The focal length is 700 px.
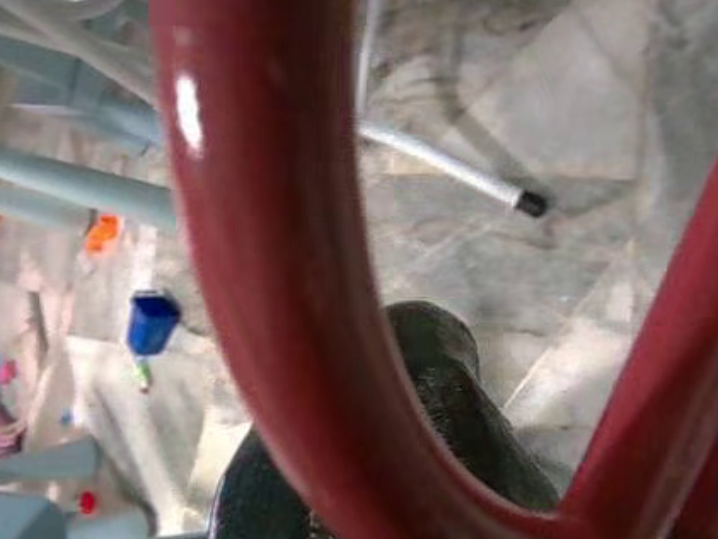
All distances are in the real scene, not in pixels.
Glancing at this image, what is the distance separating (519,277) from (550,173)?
13.4 cm

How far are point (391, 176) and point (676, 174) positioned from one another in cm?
39.0

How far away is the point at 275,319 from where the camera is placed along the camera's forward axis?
1.81 inches

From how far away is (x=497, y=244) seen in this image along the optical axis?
2.955 ft

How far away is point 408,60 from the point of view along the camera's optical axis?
103.4 centimetres

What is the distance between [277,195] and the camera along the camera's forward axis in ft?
0.140

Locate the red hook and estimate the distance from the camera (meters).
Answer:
[278, 282], 0.045 meters

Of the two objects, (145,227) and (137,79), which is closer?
(137,79)

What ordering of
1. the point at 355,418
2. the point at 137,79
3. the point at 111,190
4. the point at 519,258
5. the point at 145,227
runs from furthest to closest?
the point at 145,227
the point at 111,190
the point at 519,258
the point at 137,79
the point at 355,418

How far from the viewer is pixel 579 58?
0.868 metres

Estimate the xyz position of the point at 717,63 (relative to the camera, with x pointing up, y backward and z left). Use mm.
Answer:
(222, -775, -386)

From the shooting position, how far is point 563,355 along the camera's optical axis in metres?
0.826

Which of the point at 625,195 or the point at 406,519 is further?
the point at 625,195

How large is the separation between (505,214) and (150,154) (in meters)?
0.866

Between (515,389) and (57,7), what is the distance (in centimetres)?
64.9

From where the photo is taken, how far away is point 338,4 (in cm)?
4.3

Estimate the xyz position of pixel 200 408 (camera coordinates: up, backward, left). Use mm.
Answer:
(-258, -1249, 295)

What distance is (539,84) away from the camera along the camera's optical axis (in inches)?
35.27
